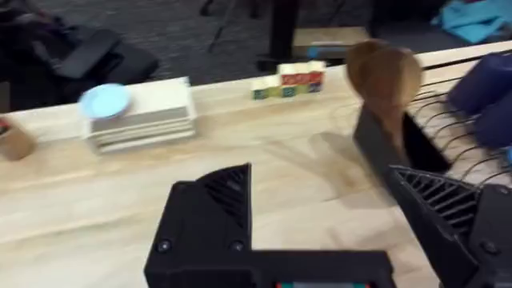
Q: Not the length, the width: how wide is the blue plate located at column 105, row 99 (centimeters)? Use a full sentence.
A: The real width of the blue plate located at column 105, row 99 is roughly 8.4 centimeters.
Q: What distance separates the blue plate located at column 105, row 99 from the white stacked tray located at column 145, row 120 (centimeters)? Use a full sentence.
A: The straight-line distance between the blue plate located at column 105, row 99 and the white stacked tray located at column 145, row 120 is 7.4 centimeters.
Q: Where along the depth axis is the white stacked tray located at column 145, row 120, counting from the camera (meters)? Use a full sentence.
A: In camera coordinates, the white stacked tray located at column 145, row 120 has a depth of 0.518 meters.
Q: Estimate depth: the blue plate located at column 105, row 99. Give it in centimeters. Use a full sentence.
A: The estimated depth of the blue plate located at column 105, row 99 from the camera is 50.5 centimeters.
